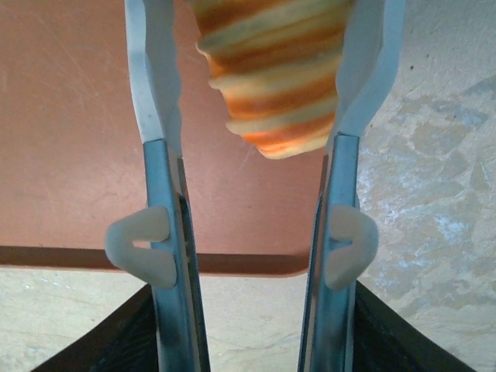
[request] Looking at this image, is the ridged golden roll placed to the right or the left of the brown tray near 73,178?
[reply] right
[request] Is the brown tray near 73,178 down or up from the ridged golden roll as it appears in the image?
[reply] down
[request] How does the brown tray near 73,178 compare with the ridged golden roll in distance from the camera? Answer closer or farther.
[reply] farther
